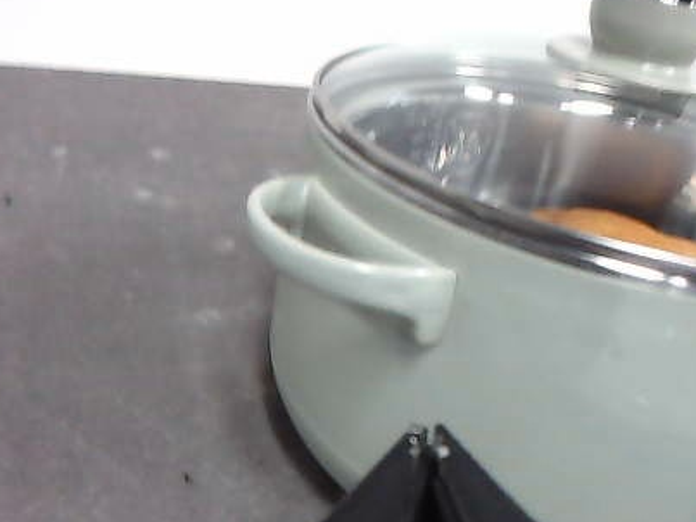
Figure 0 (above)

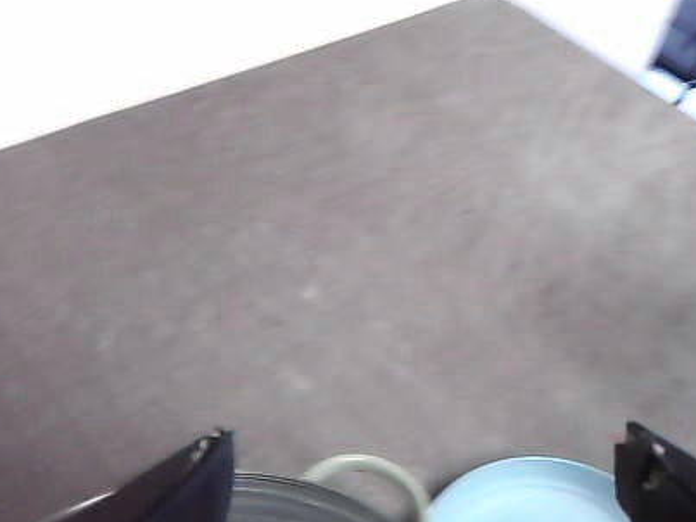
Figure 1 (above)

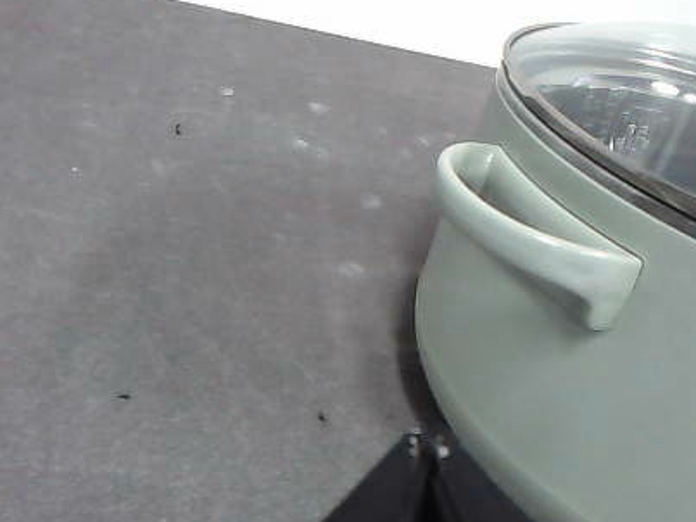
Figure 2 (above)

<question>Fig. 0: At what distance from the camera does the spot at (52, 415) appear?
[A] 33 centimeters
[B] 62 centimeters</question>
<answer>[A]</answer>
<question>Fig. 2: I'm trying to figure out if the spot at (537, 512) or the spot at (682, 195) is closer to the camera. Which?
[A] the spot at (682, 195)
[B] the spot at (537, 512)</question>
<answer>[A]</answer>
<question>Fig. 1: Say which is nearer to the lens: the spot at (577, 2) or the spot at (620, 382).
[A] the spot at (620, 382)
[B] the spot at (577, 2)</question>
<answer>[A]</answer>
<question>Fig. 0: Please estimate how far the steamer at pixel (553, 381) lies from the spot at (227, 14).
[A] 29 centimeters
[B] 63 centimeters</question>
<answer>[B]</answer>
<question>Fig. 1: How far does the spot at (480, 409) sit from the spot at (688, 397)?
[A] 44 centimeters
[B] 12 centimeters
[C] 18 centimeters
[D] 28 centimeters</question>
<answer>[C]</answer>
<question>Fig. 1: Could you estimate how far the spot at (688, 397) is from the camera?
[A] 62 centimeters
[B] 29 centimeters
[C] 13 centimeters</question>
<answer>[A]</answer>
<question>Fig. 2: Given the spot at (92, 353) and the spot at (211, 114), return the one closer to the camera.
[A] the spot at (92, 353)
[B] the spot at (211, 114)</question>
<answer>[A]</answer>
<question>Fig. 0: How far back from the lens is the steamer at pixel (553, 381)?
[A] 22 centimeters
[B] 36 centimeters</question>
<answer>[A]</answer>
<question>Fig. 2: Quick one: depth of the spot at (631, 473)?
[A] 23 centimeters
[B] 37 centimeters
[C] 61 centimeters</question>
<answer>[A]</answer>
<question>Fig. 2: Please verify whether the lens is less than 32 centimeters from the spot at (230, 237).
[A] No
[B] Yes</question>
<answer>[A]</answer>
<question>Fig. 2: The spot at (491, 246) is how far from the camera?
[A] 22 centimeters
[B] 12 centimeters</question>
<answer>[A]</answer>
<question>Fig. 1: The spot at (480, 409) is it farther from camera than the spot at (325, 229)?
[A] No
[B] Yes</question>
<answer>[A]</answer>
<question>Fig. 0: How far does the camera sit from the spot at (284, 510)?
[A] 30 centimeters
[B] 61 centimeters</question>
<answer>[A]</answer>
